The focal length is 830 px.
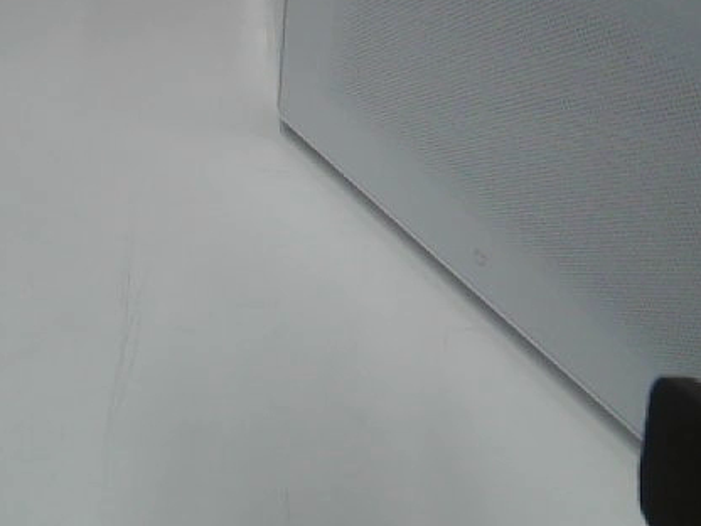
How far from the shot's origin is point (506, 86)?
1.276 feet

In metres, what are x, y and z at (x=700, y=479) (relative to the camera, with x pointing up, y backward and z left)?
(-0.027, -0.109, -0.044)

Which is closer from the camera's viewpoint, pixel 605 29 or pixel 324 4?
pixel 605 29

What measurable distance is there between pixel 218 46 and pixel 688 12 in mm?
397

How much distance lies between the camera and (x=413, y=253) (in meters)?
0.512

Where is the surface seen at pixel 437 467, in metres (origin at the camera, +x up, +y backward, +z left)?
(-0.103, -0.423, -0.043)

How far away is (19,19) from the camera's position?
0.624 metres

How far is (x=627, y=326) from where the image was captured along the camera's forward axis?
0.403 metres

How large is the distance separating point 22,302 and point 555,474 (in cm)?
30.0

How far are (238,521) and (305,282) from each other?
0.486 ft

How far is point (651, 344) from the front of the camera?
1.304 ft

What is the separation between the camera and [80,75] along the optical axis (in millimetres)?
588

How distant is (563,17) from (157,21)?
387mm

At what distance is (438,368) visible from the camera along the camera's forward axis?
0.461 meters

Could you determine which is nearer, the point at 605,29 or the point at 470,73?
the point at 605,29

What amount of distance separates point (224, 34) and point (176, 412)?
0.329m

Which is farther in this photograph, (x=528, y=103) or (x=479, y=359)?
(x=479, y=359)

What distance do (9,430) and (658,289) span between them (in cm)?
31.6

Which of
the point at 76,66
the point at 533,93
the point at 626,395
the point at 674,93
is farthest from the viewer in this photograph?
the point at 76,66

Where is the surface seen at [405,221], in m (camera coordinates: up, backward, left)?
(0.025, -0.505, -0.033)

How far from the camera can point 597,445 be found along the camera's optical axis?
1.447 feet

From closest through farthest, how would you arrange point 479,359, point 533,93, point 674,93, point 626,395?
point 674,93 → point 533,93 → point 626,395 → point 479,359

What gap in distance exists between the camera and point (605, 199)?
0.376 metres
